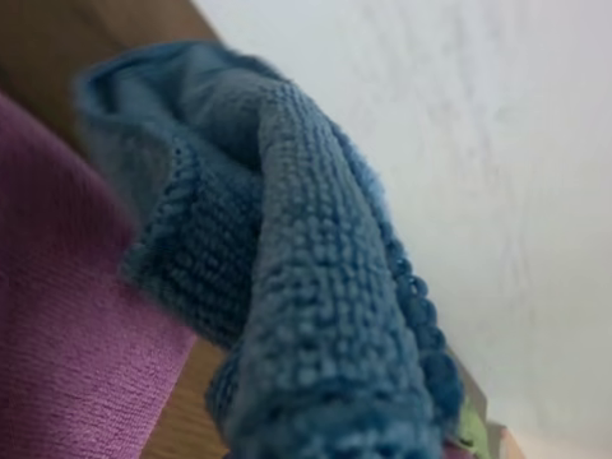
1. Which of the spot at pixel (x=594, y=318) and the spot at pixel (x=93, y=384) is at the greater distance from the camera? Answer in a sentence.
Of the two, the spot at pixel (x=594, y=318) and the spot at pixel (x=93, y=384), the farther is the spot at pixel (x=594, y=318).
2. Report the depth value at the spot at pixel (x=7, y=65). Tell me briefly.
The spot at pixel (x=7, y=65) sits 6.9 in from the camera.
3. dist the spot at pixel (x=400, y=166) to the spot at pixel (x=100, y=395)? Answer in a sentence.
The direct distance between the spot at pixel (x=400, y=166) and the spot at pixel (x=100, y=395) works out to 12.4 in.
